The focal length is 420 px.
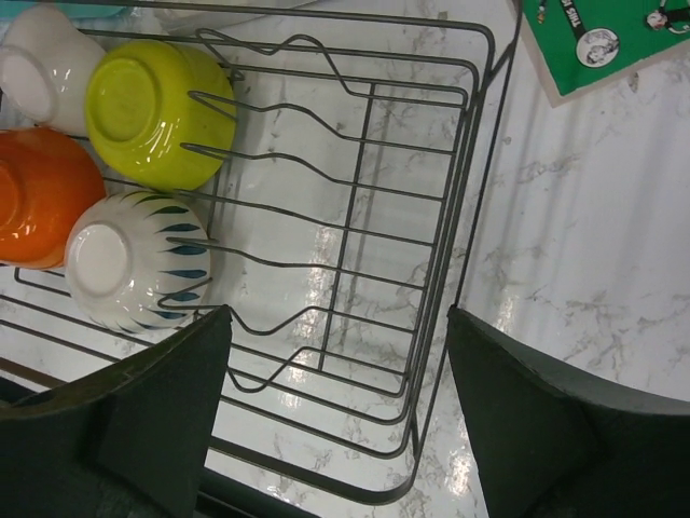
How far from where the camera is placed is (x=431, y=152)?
0.297 meters

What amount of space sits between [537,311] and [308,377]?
17.5cm

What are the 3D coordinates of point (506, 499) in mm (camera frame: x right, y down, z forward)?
(38, 55, 97)

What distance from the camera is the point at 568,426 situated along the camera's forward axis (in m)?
0.069

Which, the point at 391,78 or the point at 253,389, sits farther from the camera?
the point at 253,389

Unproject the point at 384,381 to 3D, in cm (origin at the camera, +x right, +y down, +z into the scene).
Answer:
(3.1, 9.0, 31.4)

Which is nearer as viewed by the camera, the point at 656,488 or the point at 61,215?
the point at 656,488

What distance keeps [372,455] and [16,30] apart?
406mm

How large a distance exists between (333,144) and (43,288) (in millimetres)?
315

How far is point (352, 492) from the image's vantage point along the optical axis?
219mm

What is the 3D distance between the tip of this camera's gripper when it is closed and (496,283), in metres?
0.177

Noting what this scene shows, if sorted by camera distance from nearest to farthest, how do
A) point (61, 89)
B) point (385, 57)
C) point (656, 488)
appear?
point (656, 488) → point (385, 57) → point (61, 89)

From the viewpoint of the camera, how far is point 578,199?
0.273 metres

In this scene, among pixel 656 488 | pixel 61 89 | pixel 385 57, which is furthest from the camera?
pixel 61 89

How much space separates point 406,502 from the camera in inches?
12.29

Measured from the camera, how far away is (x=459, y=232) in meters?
0.296

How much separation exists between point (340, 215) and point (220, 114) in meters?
0.112

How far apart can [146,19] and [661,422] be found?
17.23 inches

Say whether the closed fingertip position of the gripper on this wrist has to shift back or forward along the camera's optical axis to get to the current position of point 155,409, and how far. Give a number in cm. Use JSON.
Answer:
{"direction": "back", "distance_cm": 5.9}

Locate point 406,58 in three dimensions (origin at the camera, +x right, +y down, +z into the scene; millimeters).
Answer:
(43, -135, 281)

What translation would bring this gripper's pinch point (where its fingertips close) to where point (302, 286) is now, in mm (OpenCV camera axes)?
(-30, 0, 180)

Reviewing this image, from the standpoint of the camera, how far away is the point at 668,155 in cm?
25.8

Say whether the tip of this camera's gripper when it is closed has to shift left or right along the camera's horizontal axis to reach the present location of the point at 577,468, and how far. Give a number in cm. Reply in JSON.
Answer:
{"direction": "right", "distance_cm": 4.0}

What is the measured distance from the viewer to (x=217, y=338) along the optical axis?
133mm

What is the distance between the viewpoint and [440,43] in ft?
0.966

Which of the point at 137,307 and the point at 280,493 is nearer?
the point at 137,307

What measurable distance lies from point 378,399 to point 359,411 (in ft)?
0.100
